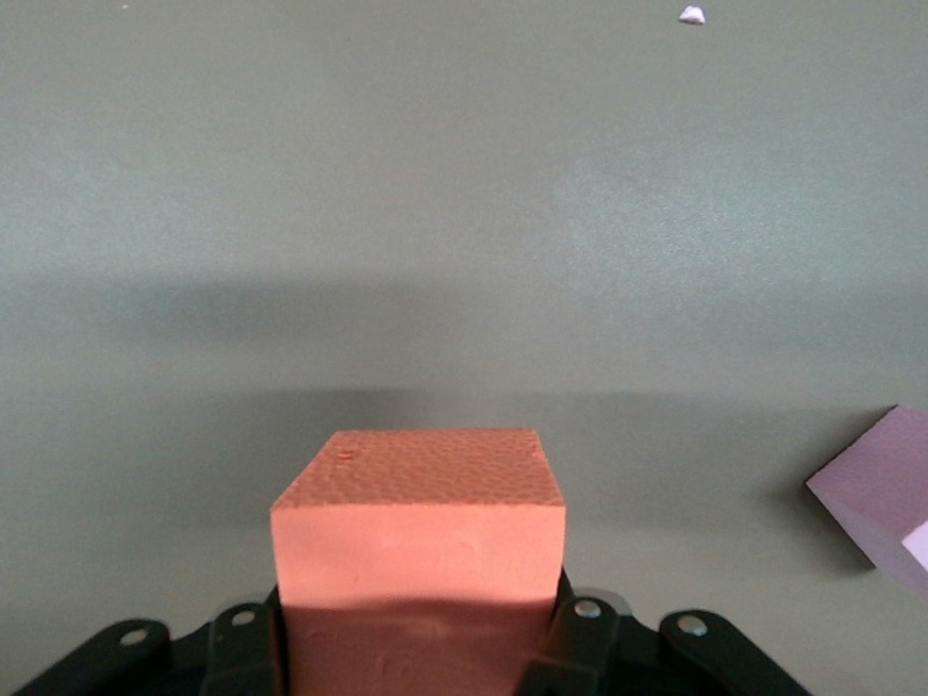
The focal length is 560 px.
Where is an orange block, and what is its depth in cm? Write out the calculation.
Location: (421, 537)
Opposite edges: (276, 562), (561, 562)
Apparent size = 561 − 276 = 285 px
Physical size ≈ 5.6 cm
Depth = focal length × physical size / apparent size = 560 × 5.6 / 285 = 11.0 cm
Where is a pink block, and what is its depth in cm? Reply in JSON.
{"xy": [872, 486], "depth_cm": 24.4}
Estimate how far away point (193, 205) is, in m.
0.256
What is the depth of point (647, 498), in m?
0.275
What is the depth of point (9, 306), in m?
0.264
